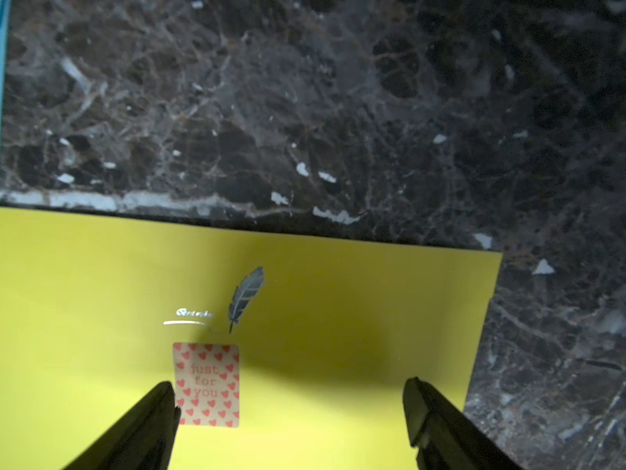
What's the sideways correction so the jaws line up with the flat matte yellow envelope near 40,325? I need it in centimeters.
left 10.1
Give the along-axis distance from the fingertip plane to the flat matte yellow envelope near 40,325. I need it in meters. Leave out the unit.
0.017
